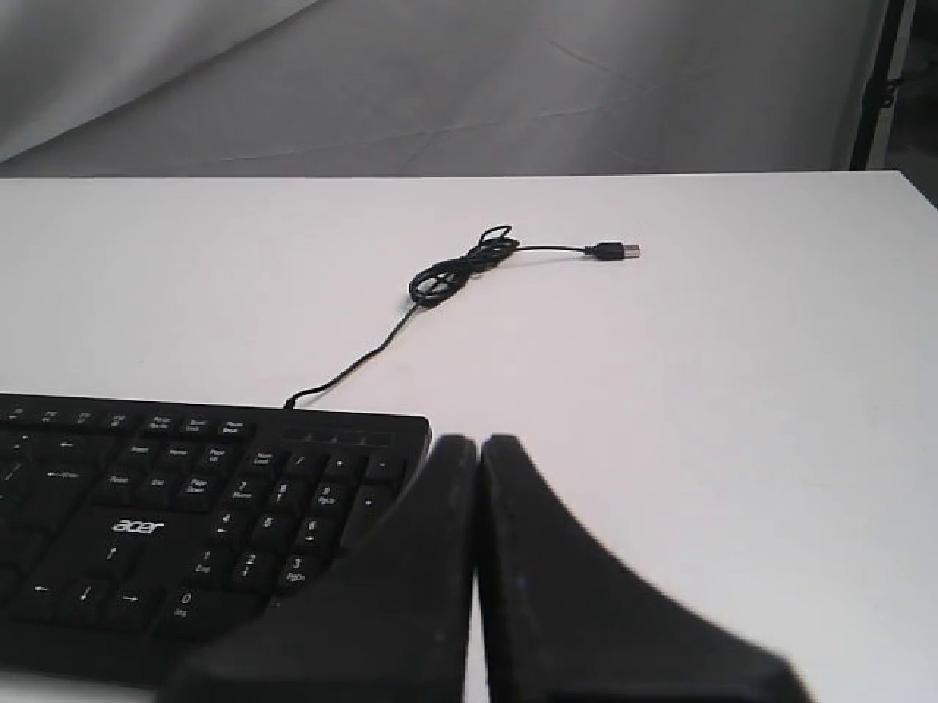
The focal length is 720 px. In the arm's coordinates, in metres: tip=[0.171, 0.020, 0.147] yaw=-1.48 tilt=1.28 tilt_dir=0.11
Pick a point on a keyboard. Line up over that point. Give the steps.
Keyboard: pixel (161, 523)
Going straight down, the gripper lands: below the image
Gap right in the image ≈ -0.134 m
Gap up in the image ≈ 0.116 m
Image right, in the arm's axes = (cos(yaw), sin(yaw)) = (cos(-1.48), sin(-1.48)) = (0.091, -0.996)
Image up, in the arm's axes = (-sin(yaw), cos(yaw)) = (0.996, 0.091)
Move = gap right · image right + gap up · image up = -0.134 · (0.091, -0.996) + 0.116 · (0.996, 0.091) = (0.103, 0.144) m
New position = tip + move = (0.171, 0.020) + (0.103, 0.144) = (0.274, 0.164) m
Distance to move = √(0.103² + 0.144²) = 0.177 m
Lined up already (within 0.02 m)? 0.177 ≥ 0.02, so no
